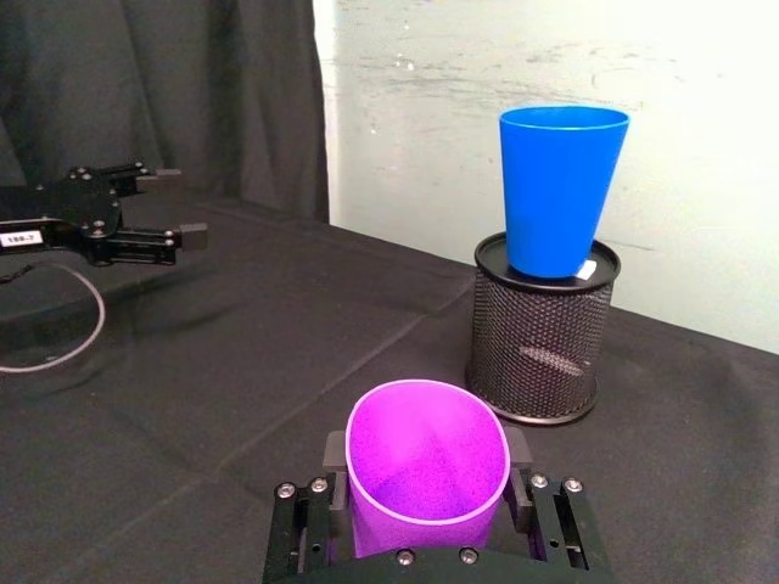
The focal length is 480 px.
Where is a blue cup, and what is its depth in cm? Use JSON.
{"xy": [559, 187], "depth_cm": 23.1}
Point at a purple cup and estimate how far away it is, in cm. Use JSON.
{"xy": [425, 467], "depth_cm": 17.3}
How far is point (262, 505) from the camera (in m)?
0.247
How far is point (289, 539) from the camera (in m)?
0.124
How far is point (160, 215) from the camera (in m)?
0.685
